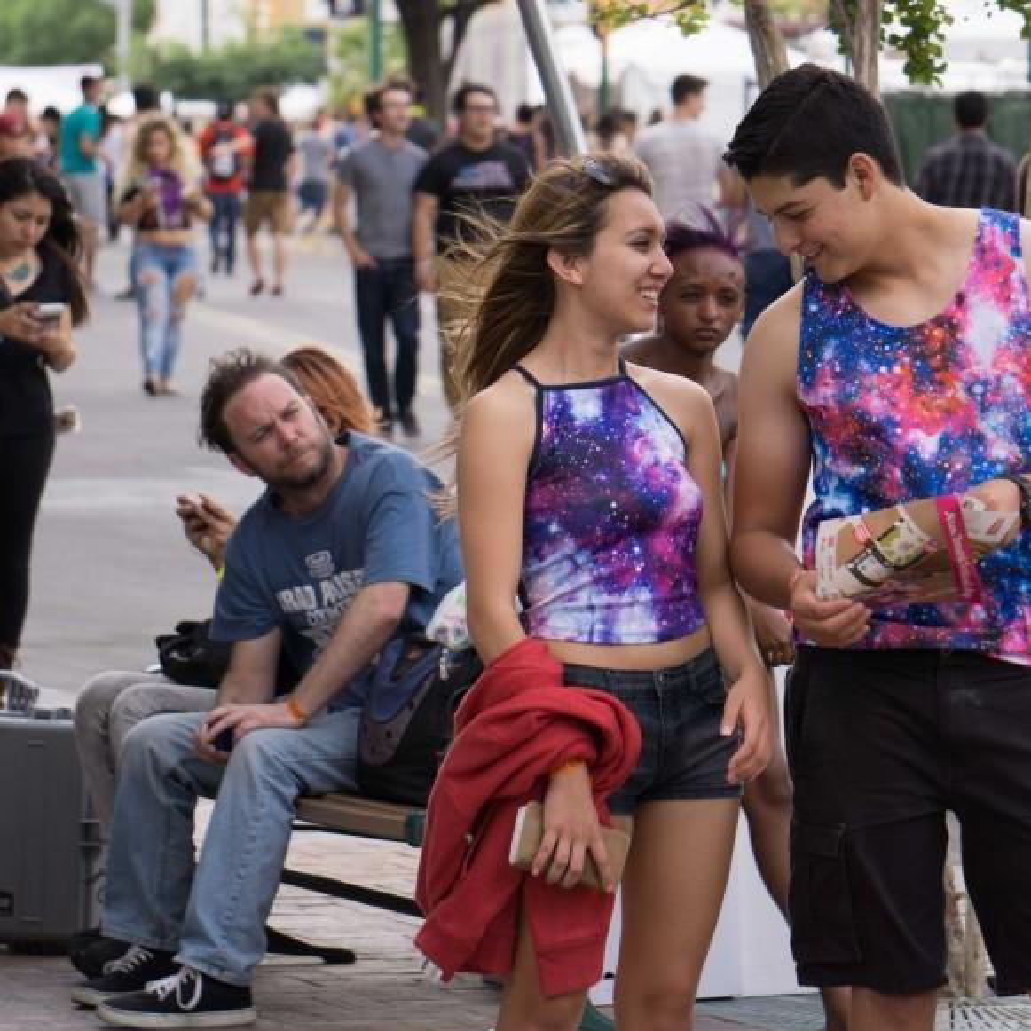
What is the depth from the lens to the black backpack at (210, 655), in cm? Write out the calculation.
Edges: (156, 651), (297, 660)
Physical size across the view ≈ 31.5 cm
Apparent size = √((297 - 156)² + (660 - 651)²) = 141 px
Focal length ≈ 4760 px
Depth = focal length · physical size / apparent size = 4760 · 31.5 / 141 = 1063.4 cm
